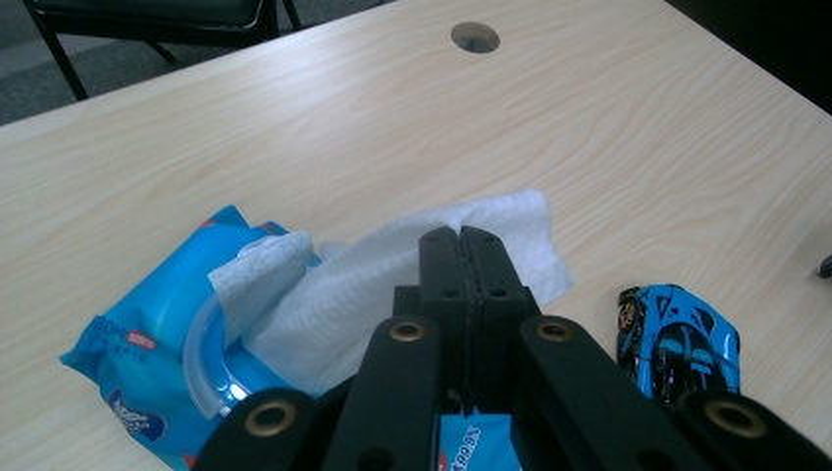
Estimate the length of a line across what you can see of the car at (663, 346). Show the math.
Real span ~ 7.0 cm
Edges: (619, 346), (738, 346)
Span in the image = 738 - 619 = 119 px
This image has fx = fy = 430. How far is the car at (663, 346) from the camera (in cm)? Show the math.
Depth = focal length * real span / span in the image = 430 * 7.0 / 119 = 25.3 cm
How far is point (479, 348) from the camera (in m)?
0.081
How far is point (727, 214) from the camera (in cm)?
34.3
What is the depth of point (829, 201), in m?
0.363
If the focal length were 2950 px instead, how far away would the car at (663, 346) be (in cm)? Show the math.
Depth = focal length * real span / span in the image = 2950 * 7.0 / 119 = 173.5 cm
